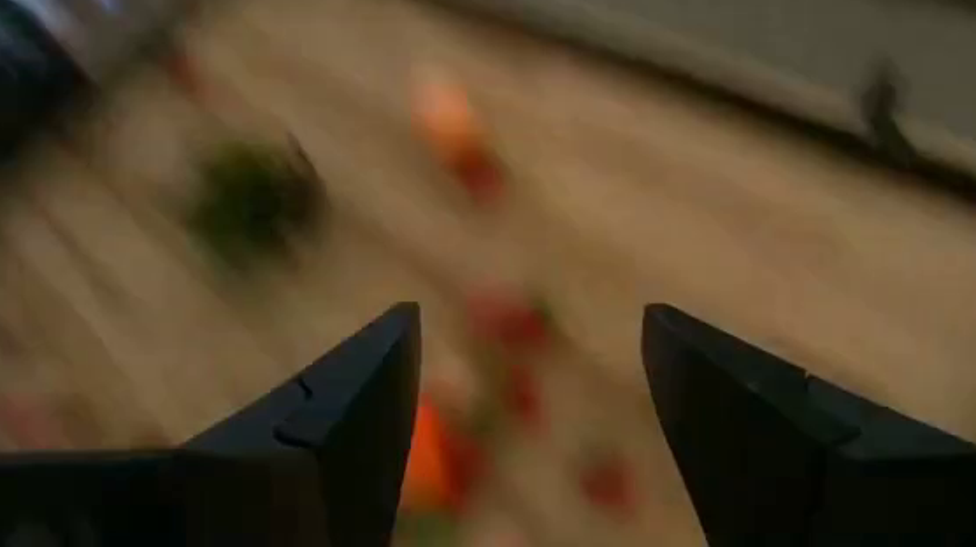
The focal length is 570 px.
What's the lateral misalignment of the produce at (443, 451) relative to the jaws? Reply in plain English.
From here, 4.5cm left.
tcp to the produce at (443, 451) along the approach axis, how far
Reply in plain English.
20.4cm.
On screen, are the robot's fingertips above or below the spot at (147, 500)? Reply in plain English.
The robot's fingertips appear above the spot at (147, 500) in the image.
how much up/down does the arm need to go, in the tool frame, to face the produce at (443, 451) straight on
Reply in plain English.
Go 21.0cm down.
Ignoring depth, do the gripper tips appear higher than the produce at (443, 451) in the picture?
Yes.
